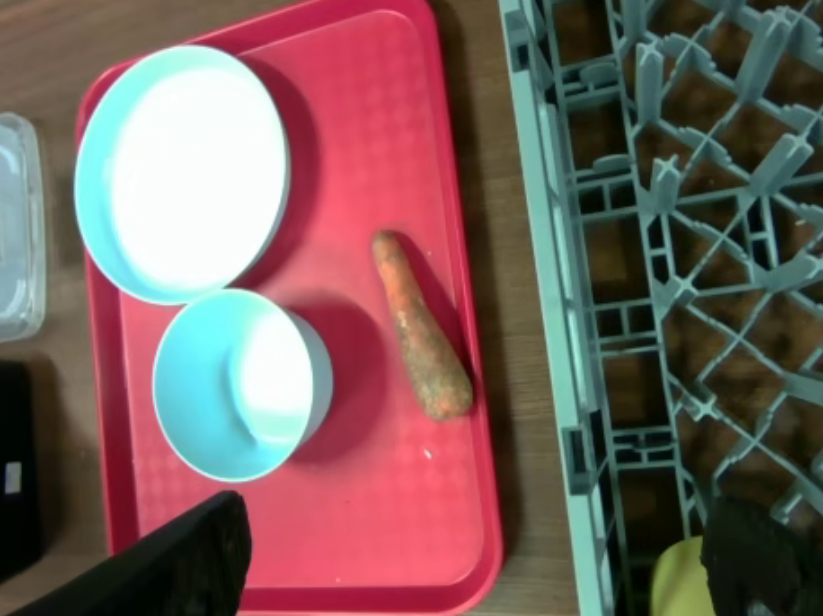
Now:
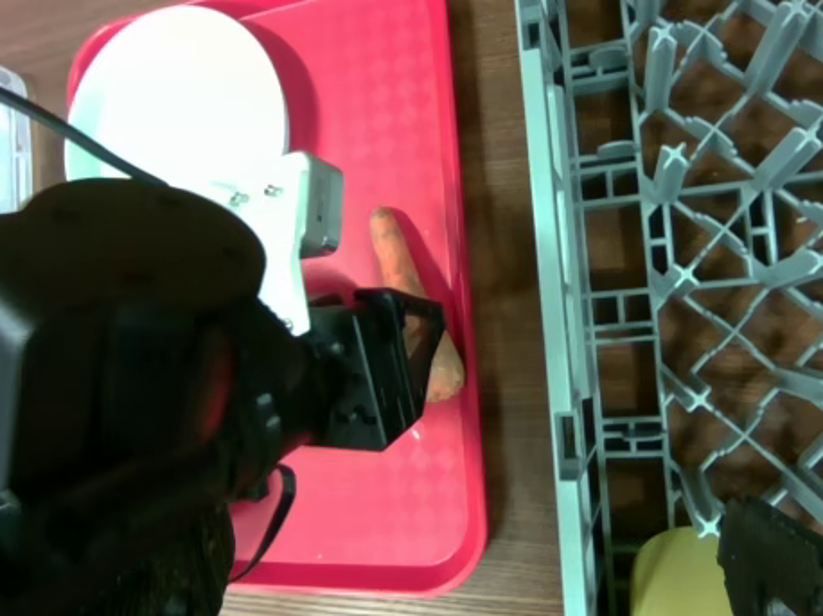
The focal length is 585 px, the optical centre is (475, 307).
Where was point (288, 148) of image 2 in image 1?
[289, 177]
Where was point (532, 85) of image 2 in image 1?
[523, 105]
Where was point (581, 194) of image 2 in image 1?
[579, 209]
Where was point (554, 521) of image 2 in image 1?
[567, 536]
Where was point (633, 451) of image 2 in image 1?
[644, 462]
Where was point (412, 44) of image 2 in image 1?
[406, 69]
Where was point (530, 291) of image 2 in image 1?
[532, 307]
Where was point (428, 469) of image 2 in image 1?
[442, 488]
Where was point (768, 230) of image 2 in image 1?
[767, 235]
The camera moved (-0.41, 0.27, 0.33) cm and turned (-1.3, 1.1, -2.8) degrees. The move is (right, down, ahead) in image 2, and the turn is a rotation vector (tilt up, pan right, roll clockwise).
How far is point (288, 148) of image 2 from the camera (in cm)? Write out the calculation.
Match in image 1: (289, 177)
Lens distortion: small
Corrected for the turn = (289, 177) rotated by (1.3, -1.1, 2.8) degrees = (282, 153)
Parallax in x = 282 − 288 = -6 px, too small to triangulate
Depth ≈ 38.8 cm
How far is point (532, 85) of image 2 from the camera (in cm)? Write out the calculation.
Match in image 1: (523, 105)
Lens distortion: small
Corrected for the turn = (523, 105) rotated by (1.3, -1.1, 2.8) degrees = (522, 93)
Parallax in x = 522 − 532 = -10 px
Pixels from centre = 522 − 475 = 47 px
Depth = (focal length × move right − pixels from centre × move ahead) ÷ parallax = (585 × (-0.41) − 47 × 0.33) ÷ (-10) = (-239.85 − 15.51) ÷ (-10) = -255.36 ÷ (-10) = 25.5 cm
